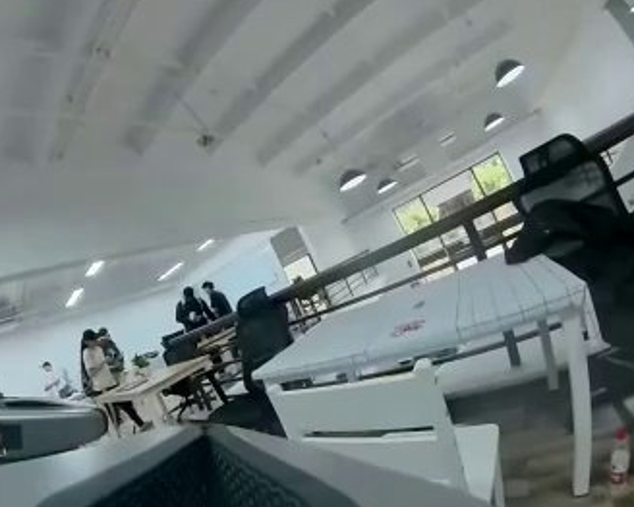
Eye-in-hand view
Prompt: Need depth of the chair at [387, 418] from the camera. Answer in meters. Round it.
Response: 0.5 meters

Prompt: From where the camera sits, does point [428, 188] lie nearer than point [341, 86]?
Response: no

Prompt: Depth check: which is nearer the camera, point [82, 128] or point [292, 130]?
Response: point [82, 128]

